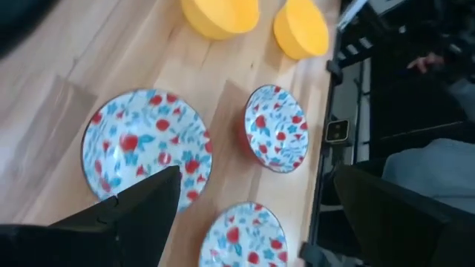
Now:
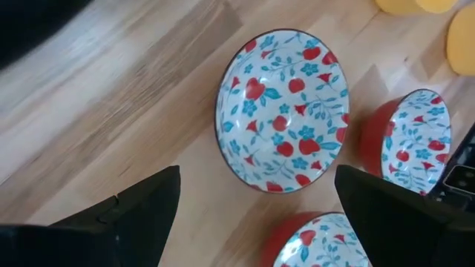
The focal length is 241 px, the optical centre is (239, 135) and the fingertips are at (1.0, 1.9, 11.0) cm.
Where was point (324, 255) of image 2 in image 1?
[253, 241]
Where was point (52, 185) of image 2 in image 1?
out of view
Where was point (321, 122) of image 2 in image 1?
[193, 143]
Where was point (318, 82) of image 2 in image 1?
[176, 116]
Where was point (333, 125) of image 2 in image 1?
[201, 143]
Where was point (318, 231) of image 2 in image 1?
[239, 225]
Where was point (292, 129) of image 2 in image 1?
[176, 158]
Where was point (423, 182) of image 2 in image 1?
[299, 150]
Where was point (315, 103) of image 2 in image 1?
[183, 131]
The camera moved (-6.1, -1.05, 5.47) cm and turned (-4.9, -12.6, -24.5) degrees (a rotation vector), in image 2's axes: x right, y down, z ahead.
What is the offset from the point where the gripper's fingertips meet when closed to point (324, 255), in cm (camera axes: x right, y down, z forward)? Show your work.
Same point in image 1: (253, 241)
Lens distortion: small
Without the rotation = (253, 241) rotated by (4.9, 12.6, 24.5) degrees = (264, 227)
Shift in x = 264 - 324 = -60 px
Pixels from centre = 264 - 239 = 25 px
Depth = (focal length * move right - pixels from centre * move ahead) / shift = (241 * (-6.1) - 25 * 5.47) / (-60) = (-1470.1 - 136.75) / (-60) = -1606.85 / (-60) = 26.8 cm
Right of the camera: about 9.6 cm
Down from the camera: about 13.5 cm
From the fingertips = (right, down, depth) - fingertips = (9.6, 13.5, 26.8) - (1.0, 1.9, 11.0) = (8.6, 11.6, 15.8) cm
Would closing now pinch that exact spot? no
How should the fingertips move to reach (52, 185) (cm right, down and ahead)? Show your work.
Same point in image 1: out of view, so can't triangulate
Depth by eye: about 16.9 cm
Right of the camera: about -13.3 cm
Down from the camera: about 3.6 cm
From the fingertips = (right, down, depth) - fingertips = (-13.3, 3.6, 16.9) - (1.0, 1.9, 11.0) = (-14.3, 1.7, 5.9) cm
Would closing now pinch that exact spot? no
